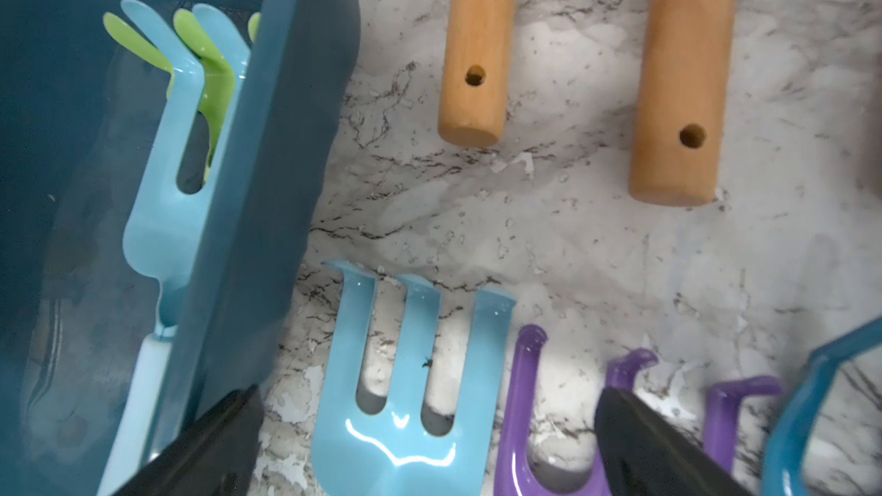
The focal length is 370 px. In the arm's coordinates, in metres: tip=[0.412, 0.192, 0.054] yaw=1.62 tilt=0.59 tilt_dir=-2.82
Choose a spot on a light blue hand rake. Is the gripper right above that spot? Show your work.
Light blue hand rake: at (164, 199)
Going straight down, the gripper lands at: (441, 361)
Error right in the picture ≈ -0.096 m
Error up in the picture ≈ 0.056 m
Picture right, in the arm's axes = (cos(yaw), sin(yaw)) = (cos(1.62), sin(1.62)) = (-0.049, 0.999)
Picture up, in the arm's axes = (-sin(yaw), cos(yaw)) = (-0.999, -0.049)
Move = error right × picture right + error up × picture up = -0.096 × (-0.049, 0.999) + 0.056 × (-0.999, -0.049) = (-0.051, -0.099) m
Target = tip + move = (0.412, 0.192) + (-0.051, -0.099) = (0.361, 0.093) m
Distance to move = √((-0.051)² + (-0.099)²) = 0.111 m
Lined up (within 0.02 m)? 0.111 ≥ 0.02, so no
